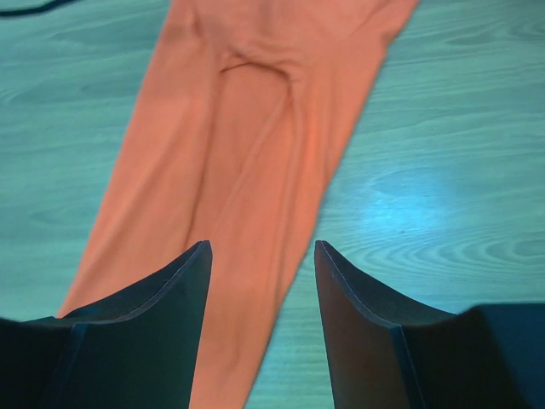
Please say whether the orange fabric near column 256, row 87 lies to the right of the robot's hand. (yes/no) No
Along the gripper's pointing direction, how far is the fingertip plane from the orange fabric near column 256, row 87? 24.8 centimetres
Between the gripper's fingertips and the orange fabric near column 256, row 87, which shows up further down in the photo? The gripper's fingertips
